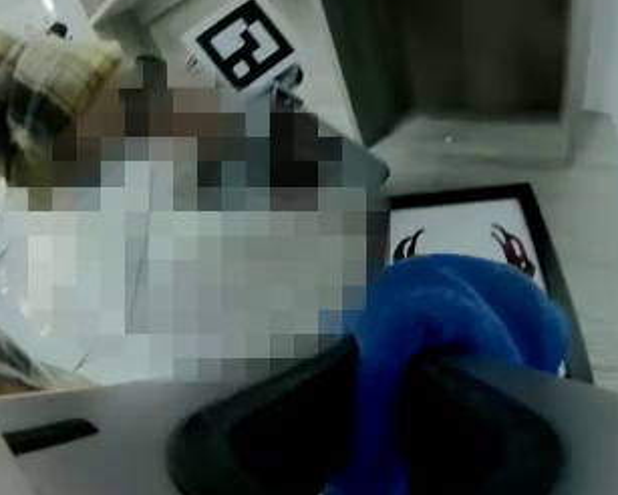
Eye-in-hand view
Please report the distance between the lens and the surface at x=409, y=318. Answer: Around 94mm.
Taking the cloth at x=443, y=339 as the reference, how far behind it is the surface at x=228, y=41 in depth? Answer: It's 87mm deeper.
Where along the depth axis is the surface at x=381, y=419, counting from the camera? Answer: It's 101mm away.
Say the depth of the surface at x=449, y=159. Answer: I'd estimate 310mm.
Is the surface at x=588, y=359 less than 300mm from the camera? Answer: Yes
Depth of the surface at x=262, y=25 from the viewer? Answer: Looks like 177mm.
